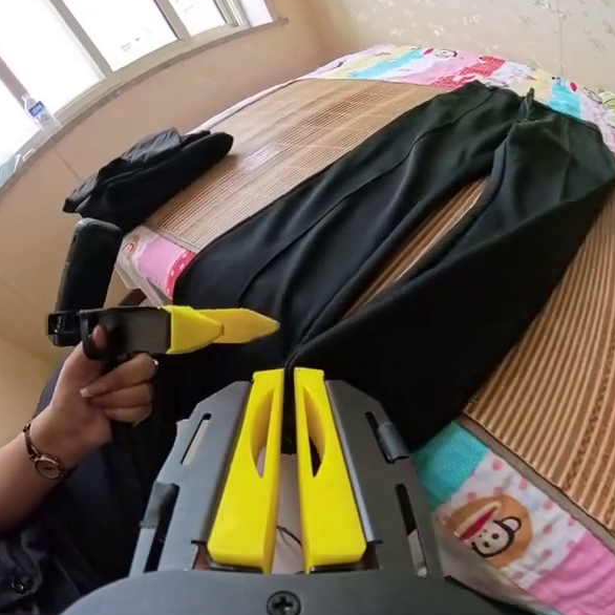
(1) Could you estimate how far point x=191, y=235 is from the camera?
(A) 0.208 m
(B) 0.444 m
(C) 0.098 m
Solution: (B)
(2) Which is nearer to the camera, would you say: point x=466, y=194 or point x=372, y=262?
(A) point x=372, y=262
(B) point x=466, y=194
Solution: (A)
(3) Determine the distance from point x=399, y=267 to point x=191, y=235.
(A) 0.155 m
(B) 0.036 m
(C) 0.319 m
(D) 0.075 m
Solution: (C)
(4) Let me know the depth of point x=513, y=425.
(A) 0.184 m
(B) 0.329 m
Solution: (A)
